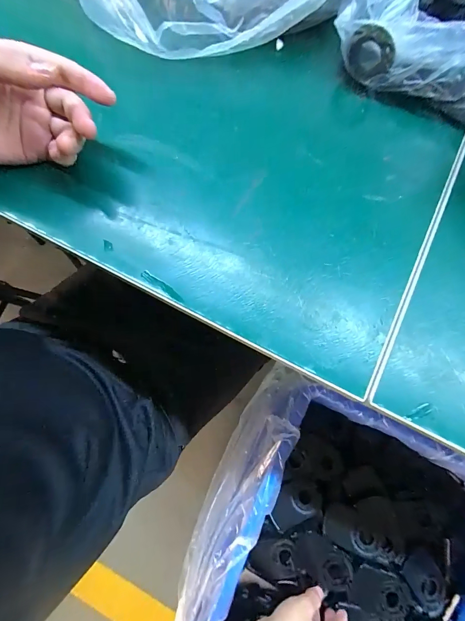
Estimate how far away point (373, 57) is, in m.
0.256
